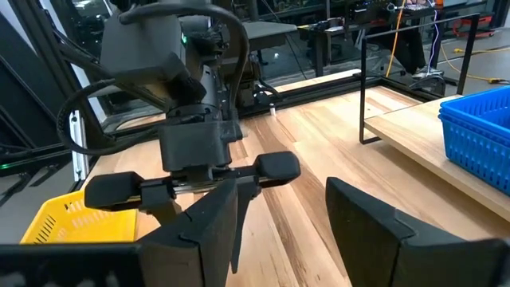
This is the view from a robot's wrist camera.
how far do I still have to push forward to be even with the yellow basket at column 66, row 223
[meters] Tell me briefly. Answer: About 0.208m along the axis.
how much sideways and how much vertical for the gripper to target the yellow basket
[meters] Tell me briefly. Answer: Approximately 0.289m to the left and 0.180m down.
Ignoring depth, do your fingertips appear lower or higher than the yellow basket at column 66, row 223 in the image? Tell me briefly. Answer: In the image, the fingertips appear higher than the yellow basket at column 66, row 223.
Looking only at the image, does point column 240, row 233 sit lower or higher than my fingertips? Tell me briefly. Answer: Point column 240, row 233 is lower in the image.
